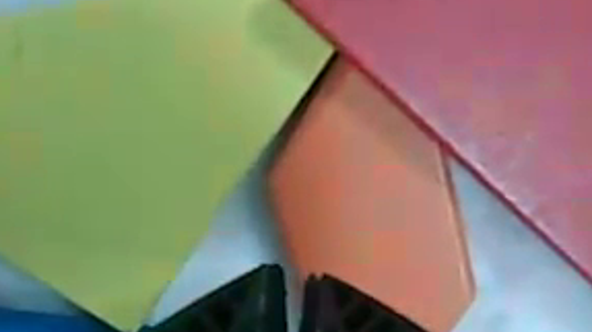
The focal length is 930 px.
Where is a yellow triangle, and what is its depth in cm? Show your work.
Position in the image: (81, 135)
Edge pixels: (55, 9), (120, 326)
Span in the image = sqrt((120 - 55)^2 + (326 - 9)^2) = 324 px
True span: about 4.7 cm
Depth = focal length * true span / span in the image = 930 * 4.7 / 324 = 13.5 cm
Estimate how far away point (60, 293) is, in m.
0.148
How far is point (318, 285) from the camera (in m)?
0.125
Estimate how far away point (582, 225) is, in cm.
12.9
